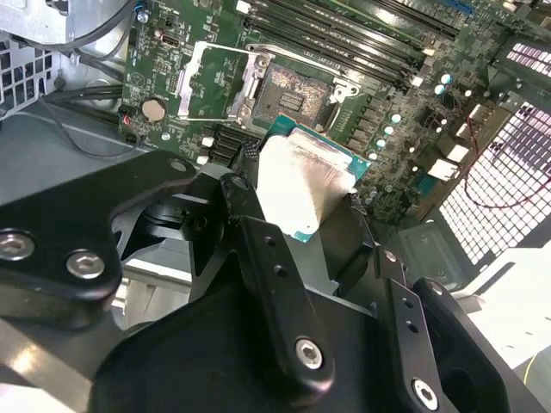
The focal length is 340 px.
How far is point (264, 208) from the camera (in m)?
0.153
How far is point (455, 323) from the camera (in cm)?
9.7
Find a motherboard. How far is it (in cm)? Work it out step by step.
Position in the image: (383, 77)
Opposite edges: (124, 111), (492, 111)
Span in pixels = 492 − 124 = 368 px
Real span ≈ 31.9 cm
Distance from the camera = focal length × real span ÷ span in pixels = 340 × 31.9 ÷ 368 = 29.5 cm
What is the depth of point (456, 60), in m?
0.280
